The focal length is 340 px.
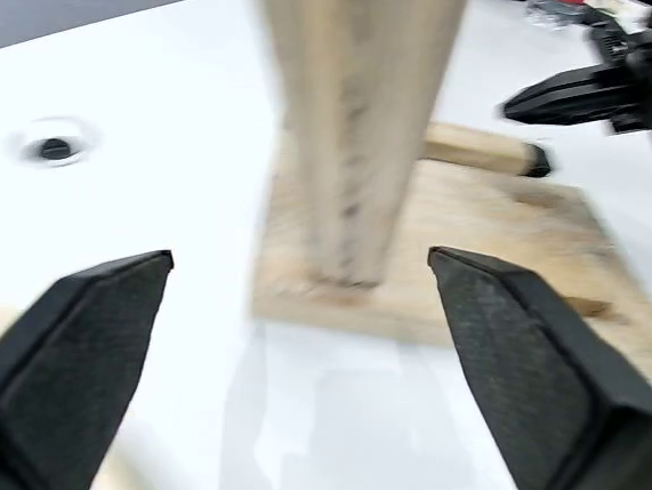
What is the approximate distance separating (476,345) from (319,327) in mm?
115

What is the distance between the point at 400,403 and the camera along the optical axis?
0.164 metres

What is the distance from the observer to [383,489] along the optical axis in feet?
0.465

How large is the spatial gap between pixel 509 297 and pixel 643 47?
25.2 cm

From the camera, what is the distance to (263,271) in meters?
0.181

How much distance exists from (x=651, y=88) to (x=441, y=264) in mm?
225

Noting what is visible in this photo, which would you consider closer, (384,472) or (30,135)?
(384,472)

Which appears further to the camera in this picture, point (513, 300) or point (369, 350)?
point (369, 350)

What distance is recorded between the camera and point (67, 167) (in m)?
0.244

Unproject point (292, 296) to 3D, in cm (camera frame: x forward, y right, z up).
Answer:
(17.5, -1.7, -2.6)

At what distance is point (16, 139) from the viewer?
25.3 centimetres

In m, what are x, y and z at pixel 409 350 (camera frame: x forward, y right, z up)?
(0.181, 0.044, -0.056)

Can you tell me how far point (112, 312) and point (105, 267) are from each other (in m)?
0.012

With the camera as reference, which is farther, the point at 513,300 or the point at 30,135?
the point at 30,135

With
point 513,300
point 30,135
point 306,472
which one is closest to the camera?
point 513,300

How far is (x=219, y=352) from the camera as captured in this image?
170mm

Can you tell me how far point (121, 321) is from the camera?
7.4 cm

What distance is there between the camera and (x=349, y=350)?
17.7cm

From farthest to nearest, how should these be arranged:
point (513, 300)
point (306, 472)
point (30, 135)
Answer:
point (30, 135) > point (306, 472) > point (513, 300)

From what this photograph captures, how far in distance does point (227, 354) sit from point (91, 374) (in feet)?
0.360

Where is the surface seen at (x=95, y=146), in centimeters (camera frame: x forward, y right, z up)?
(26.0, -17.2, 7.3)

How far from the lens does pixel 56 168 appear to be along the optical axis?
0.241 m
